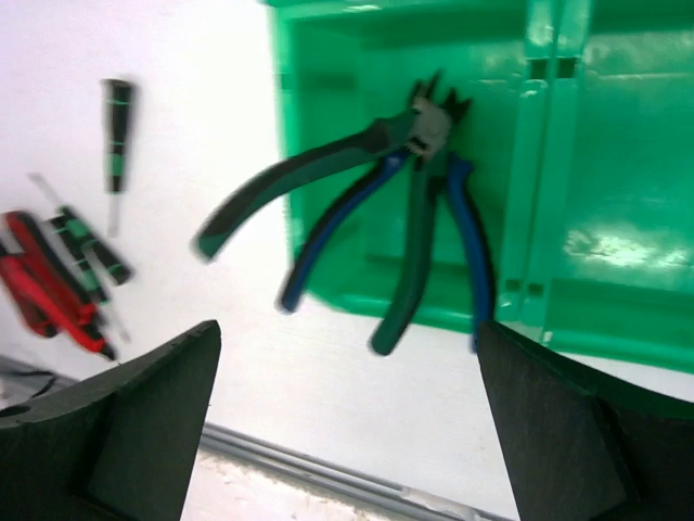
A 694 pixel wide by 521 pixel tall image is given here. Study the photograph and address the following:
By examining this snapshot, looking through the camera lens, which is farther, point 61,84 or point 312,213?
point 61,84

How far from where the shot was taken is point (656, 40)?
0.198m

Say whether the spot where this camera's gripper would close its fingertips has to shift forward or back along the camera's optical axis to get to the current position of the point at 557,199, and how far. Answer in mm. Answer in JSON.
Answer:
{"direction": "forward", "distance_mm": 19}

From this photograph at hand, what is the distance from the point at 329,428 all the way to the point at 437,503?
0.357 ft

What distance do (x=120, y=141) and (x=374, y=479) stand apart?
0.359m

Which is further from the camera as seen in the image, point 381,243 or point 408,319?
point 381,243

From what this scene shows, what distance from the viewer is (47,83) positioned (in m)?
0.369

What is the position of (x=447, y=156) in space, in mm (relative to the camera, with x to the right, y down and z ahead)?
(49, -55, 219)

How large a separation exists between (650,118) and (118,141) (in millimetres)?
367

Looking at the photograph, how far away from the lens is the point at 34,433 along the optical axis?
0.062m

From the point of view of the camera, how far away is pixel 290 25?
0.188 meters

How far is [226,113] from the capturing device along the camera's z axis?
30.8 centimetres

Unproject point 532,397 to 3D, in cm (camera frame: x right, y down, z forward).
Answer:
(4.4, 3.3, 10.3)

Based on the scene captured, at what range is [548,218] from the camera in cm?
17.1

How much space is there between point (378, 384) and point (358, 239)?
12.3cm

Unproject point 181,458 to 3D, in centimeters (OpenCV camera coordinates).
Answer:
(-4.6, 5.3, 11.4)

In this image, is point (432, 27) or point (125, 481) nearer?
point (125, 481)

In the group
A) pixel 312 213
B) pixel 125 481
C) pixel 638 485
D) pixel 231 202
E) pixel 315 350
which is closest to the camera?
pixel 638 485

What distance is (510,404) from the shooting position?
11.7cm

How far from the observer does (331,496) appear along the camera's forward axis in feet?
1.308

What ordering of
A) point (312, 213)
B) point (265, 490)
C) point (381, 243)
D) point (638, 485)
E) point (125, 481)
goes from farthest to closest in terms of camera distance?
point (265, 490), point (381, 243), point (312, 213), point (125, 481), point (638, 485)

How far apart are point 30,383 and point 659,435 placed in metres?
0.701

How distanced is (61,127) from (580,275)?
0.438 metres

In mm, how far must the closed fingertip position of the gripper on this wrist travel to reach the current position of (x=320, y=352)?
207

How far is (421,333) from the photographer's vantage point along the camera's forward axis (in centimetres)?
30.4

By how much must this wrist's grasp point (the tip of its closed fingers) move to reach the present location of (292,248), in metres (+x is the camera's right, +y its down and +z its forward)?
(-0.030, -0.031, 0.081)

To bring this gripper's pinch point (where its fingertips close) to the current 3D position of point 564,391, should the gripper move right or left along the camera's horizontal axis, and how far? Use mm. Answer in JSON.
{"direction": "right", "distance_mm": 46}
